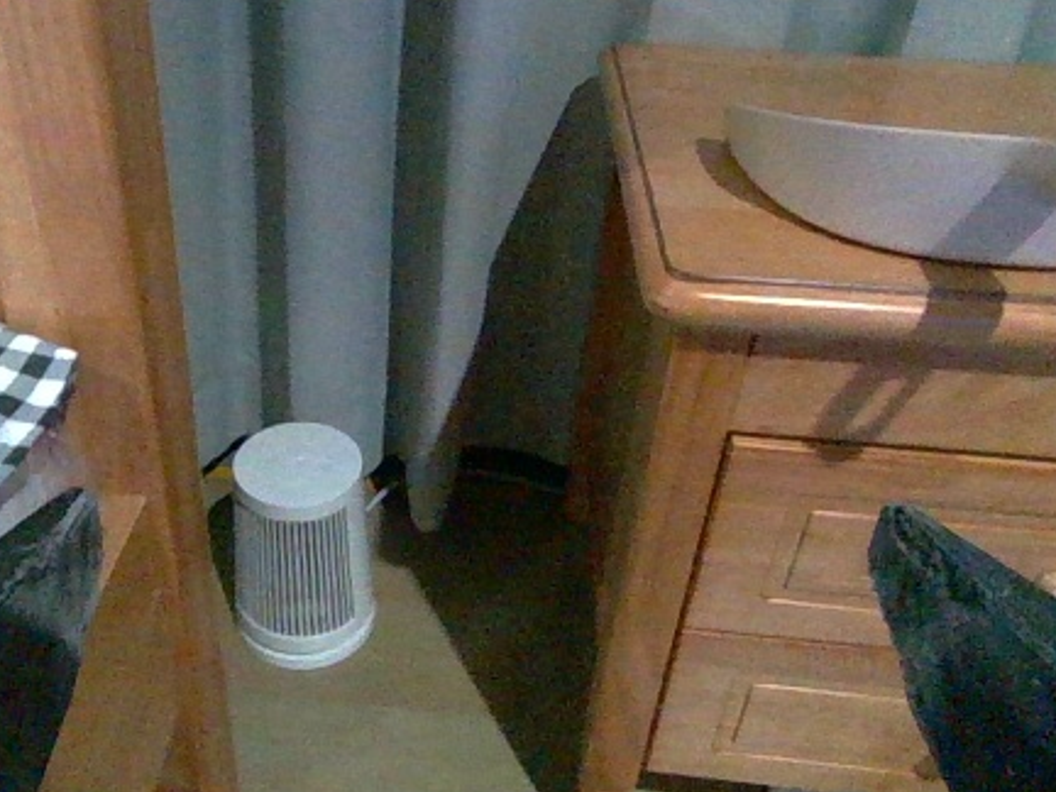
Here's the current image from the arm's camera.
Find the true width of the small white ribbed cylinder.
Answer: About 12.4 cm.
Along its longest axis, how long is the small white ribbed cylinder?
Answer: About 22.7 cm.
